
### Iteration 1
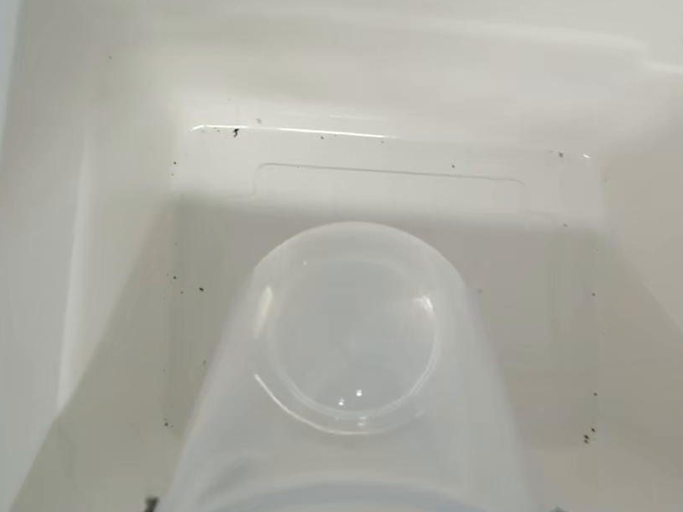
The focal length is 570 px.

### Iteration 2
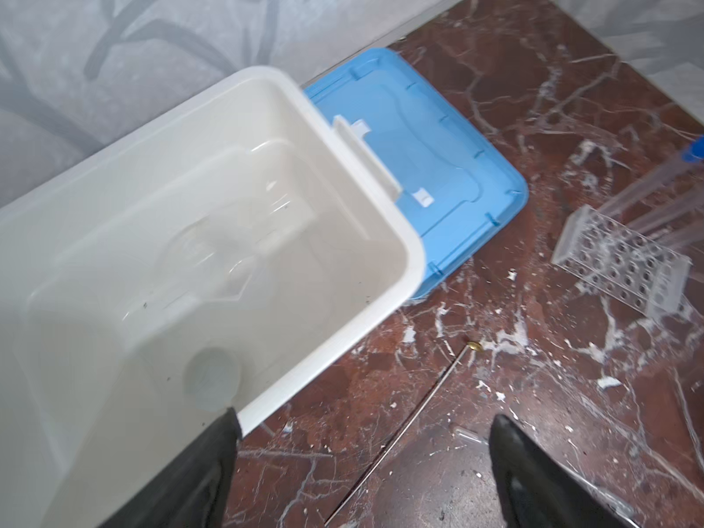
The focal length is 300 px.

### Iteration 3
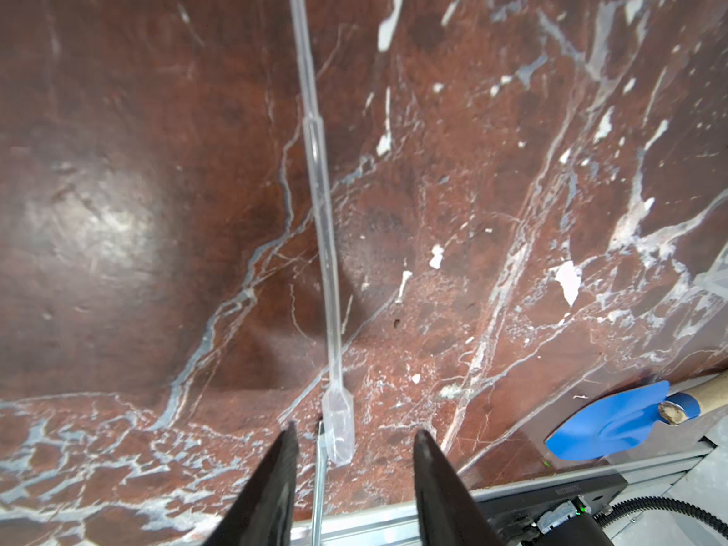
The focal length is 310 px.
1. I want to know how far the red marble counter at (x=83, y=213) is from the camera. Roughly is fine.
~7 centimetres
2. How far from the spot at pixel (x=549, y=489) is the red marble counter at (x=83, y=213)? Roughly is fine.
~34 centimetres
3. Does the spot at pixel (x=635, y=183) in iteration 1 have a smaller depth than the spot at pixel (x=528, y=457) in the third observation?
nope
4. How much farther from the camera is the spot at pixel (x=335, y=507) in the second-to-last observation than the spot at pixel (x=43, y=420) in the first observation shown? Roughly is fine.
11 centimetres
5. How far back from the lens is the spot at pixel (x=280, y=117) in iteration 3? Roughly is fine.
~7 centimetres
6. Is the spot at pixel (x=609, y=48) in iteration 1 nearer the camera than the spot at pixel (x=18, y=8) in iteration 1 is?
nope
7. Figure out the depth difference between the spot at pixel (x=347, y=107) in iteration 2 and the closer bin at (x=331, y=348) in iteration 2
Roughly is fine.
~26 centimetres
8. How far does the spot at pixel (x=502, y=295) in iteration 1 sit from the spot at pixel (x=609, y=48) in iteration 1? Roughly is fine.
~15 centimetres
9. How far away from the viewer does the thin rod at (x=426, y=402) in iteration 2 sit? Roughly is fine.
~34 centimetres
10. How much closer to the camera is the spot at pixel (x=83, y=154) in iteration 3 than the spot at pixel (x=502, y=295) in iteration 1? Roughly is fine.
30 centimetres
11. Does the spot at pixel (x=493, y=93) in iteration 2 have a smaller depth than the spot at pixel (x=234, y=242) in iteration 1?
nope
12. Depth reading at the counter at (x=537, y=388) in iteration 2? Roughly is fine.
~35 centimetres
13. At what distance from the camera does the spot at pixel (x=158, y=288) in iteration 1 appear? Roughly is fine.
~33 centimetres
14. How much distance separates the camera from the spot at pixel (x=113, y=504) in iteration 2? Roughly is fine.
~23 centimetres
